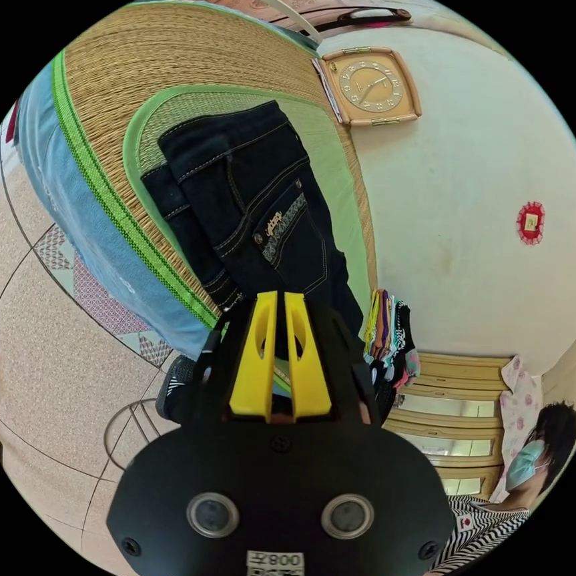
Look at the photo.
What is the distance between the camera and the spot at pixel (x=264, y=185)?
0.220 m
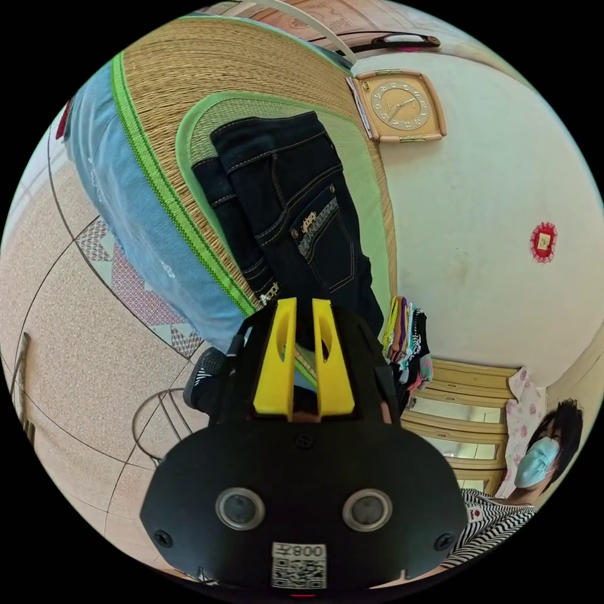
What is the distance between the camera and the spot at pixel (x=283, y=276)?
0.197 m
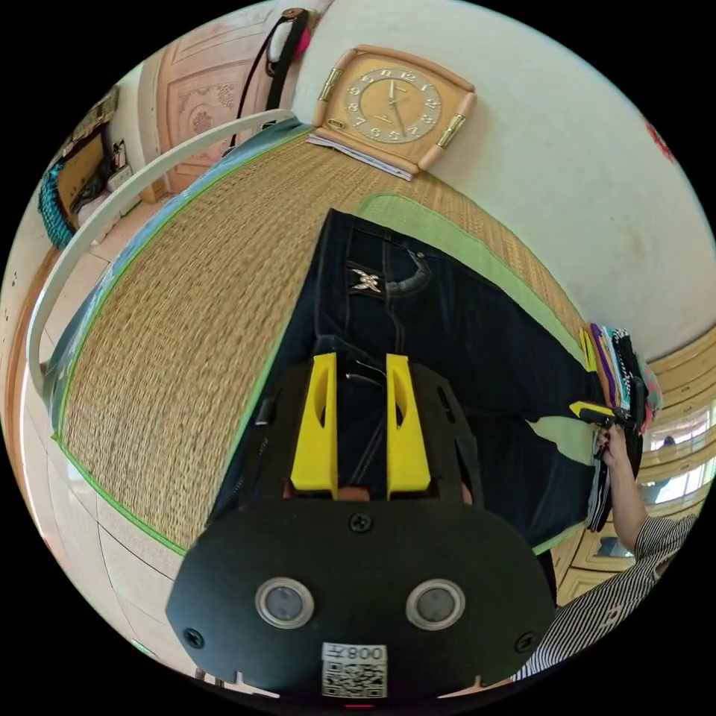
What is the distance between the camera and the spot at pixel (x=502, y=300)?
0.384 m
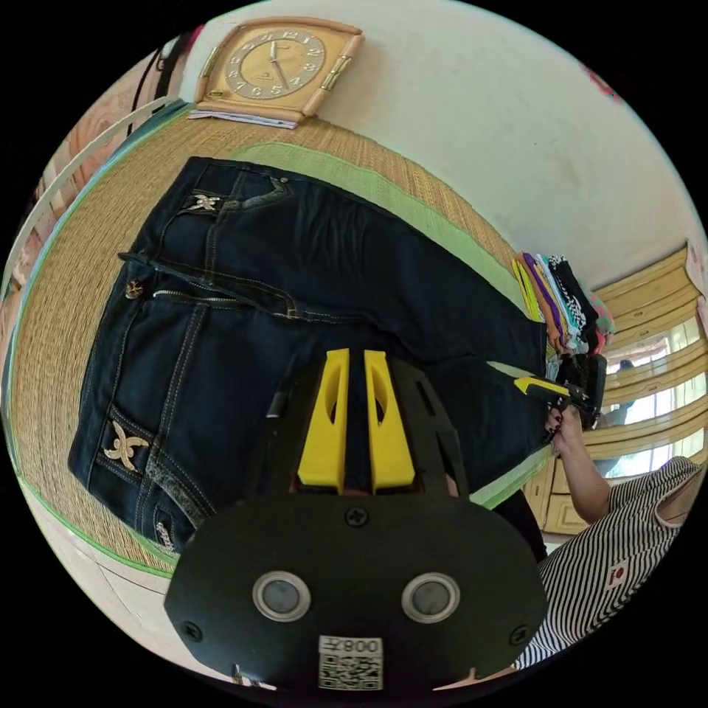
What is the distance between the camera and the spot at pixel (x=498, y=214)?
0.771 m
